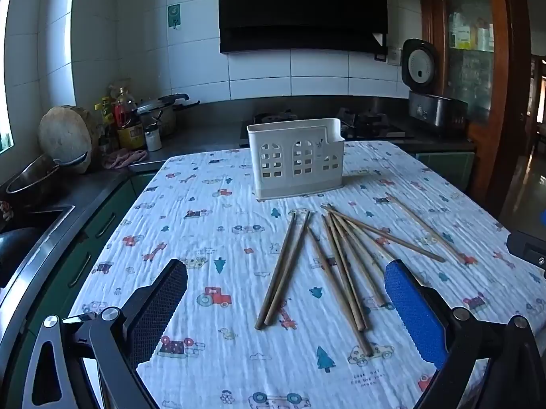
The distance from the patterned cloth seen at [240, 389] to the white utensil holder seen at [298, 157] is 40.3 cm.
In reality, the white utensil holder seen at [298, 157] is 19.0 cm wide.
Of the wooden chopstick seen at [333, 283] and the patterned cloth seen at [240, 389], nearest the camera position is the patterned cloth.
